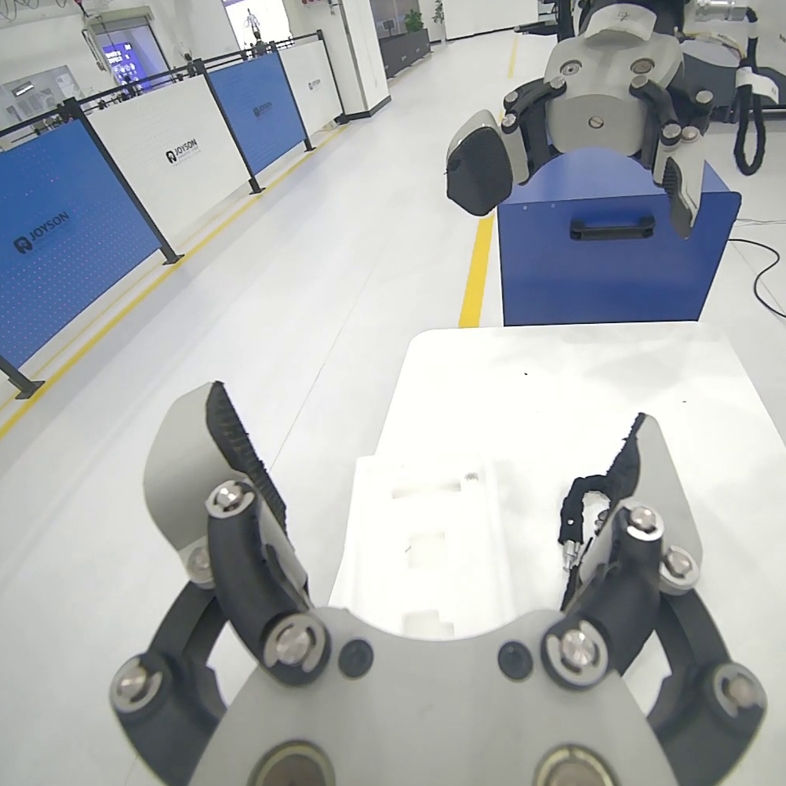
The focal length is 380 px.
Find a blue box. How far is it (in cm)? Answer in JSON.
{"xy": [556, 278], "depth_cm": 76.0}
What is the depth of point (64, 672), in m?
1.001
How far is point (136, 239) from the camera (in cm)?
270.4
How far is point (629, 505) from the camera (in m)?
0.086
